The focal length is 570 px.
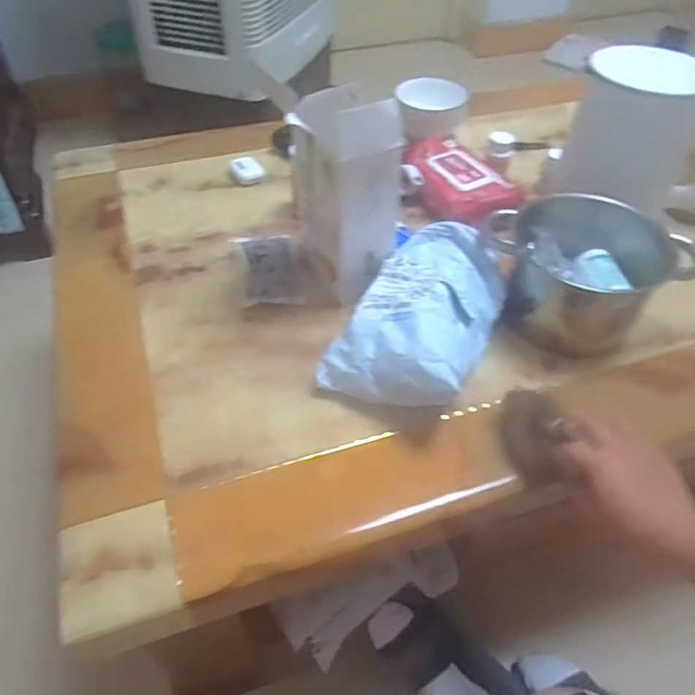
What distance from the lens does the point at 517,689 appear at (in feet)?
2.718

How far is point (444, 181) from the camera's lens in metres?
0.813

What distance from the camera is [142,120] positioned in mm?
1939

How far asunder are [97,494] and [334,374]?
10.12 inches

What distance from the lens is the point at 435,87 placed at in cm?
94.9

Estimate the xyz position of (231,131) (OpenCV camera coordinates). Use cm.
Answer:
(-19.7, -36.6, 97.2)

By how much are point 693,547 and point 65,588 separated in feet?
1.624

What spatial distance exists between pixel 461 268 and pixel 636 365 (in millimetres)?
238

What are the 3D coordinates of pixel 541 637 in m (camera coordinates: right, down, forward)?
(0.389, 0.582, 1.150)

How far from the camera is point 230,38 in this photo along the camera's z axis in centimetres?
141.3

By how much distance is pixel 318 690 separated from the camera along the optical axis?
2.926ft

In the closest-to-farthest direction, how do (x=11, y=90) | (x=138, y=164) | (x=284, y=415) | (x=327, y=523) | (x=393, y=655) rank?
(x=327, y=523) → (x=284, y=415) → (x=393, y=655) → (x=138, y=164) → (x=11, y=90)

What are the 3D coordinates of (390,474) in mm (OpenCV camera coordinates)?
(41, 122, 550)

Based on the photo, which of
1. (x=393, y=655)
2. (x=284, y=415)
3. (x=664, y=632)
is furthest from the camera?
(x=664, y=632)

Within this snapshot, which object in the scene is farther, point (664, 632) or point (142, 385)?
point (664, 632)

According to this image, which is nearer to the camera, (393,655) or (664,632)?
(393,655)

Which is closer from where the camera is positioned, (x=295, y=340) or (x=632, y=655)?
(x=295, y=340)

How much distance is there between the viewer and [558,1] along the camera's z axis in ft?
7.465

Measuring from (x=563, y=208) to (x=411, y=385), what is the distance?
318 mm

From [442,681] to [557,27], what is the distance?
95.95 inches

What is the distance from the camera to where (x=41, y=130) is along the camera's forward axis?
1778mm

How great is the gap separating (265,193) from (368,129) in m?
0.335

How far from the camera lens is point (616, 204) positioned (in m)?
0.671
